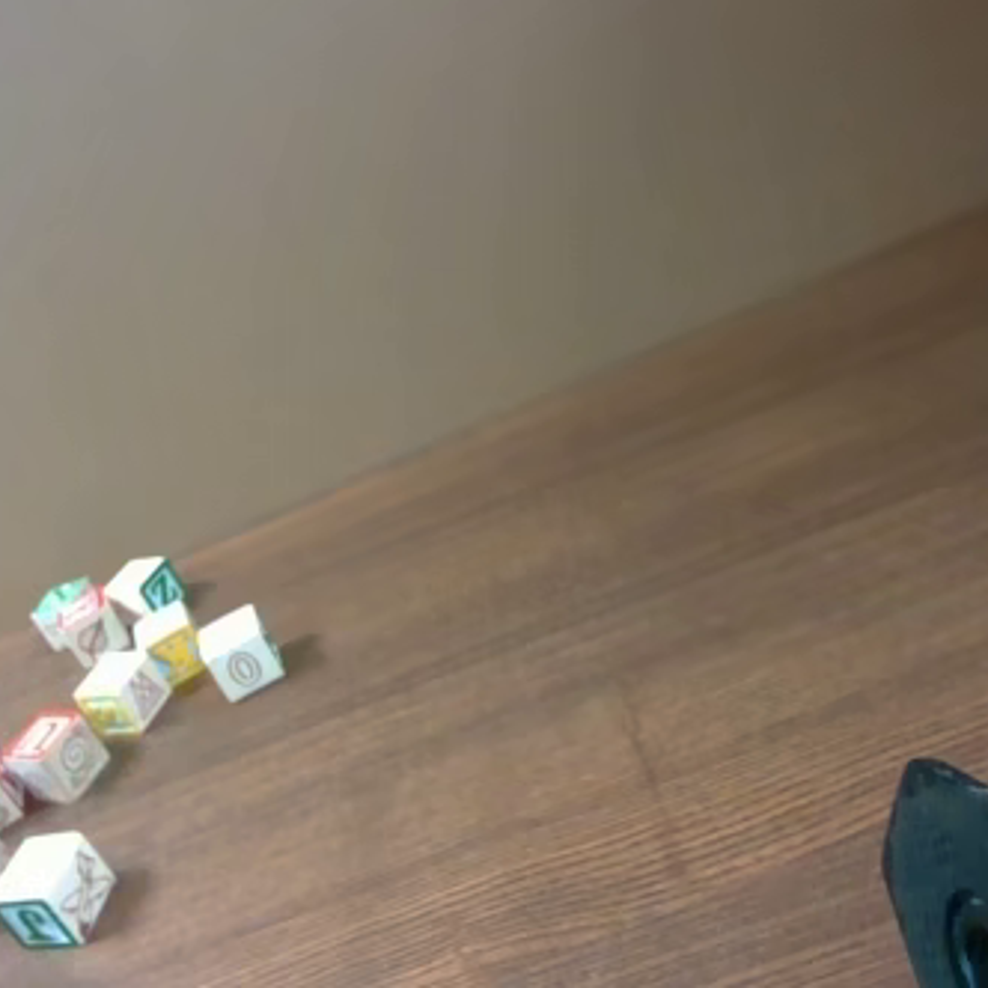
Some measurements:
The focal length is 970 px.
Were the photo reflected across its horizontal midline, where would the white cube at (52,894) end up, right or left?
left

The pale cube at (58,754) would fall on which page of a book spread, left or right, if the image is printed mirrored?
right

